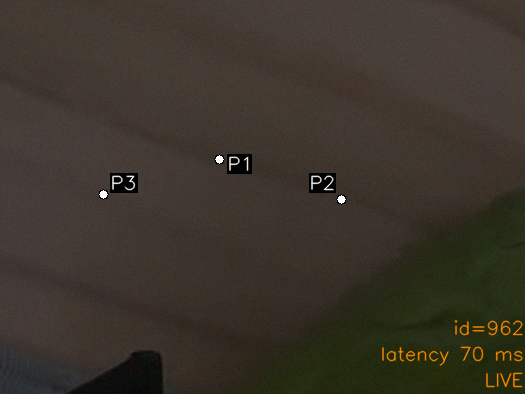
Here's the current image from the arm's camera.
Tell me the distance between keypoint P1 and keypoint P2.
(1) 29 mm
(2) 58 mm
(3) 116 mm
(1) 29 mm
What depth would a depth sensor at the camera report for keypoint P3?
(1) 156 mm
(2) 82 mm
(1) 156 mm
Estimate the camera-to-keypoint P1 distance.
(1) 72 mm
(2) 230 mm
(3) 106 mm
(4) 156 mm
(4) 156 mm
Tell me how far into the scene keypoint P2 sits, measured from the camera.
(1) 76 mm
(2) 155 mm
(2) 155 mm
